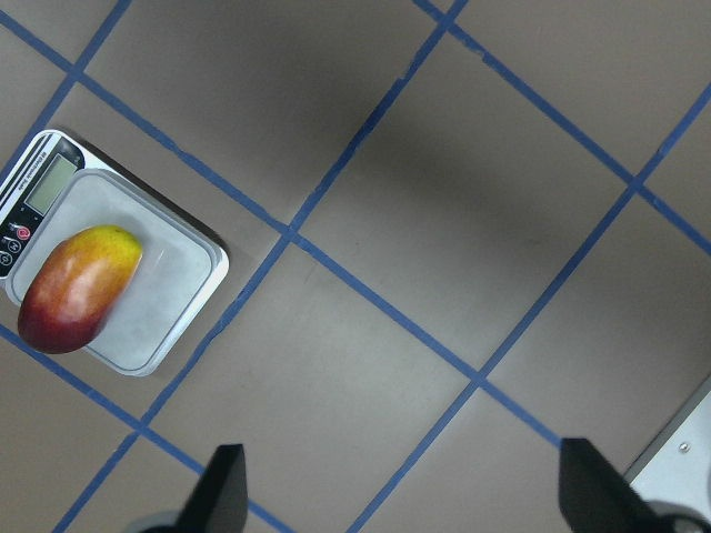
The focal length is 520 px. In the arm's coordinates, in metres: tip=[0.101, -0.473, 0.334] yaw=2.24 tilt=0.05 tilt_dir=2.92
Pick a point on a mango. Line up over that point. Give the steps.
Mango: at (72, 294)
Spot straight below the gripper: (361, 297)
Offset right in the picture: about -0.225 m
Offset up in the picture: about 0.021 m
Picture right, in the arm's axes = (cos(yaw), sin(yaw)) = (cos(2.24), sin(2.24)) = (-0.620, 0.784)
Picture up, in the arm's axes = (-sin(yaw), cos(yaw)) = (-0.784, -0.620)
Move = offset right * picture right + offset up * picture up = -0.225 * (-0.620, 0.784) + 0.021 * (-0.784, -0.620) = (0.123, -0.189) m
Target = tip + move = (0.101, -0.473) + (0.123, -0.189) = (0.224, -0.662) m
Length of the move = sqrt(0.123^2 + (-0.189)^2) = 0.225 m
Lined up before the move (within 0.02 m)? 0.225 >= 0.02, so no
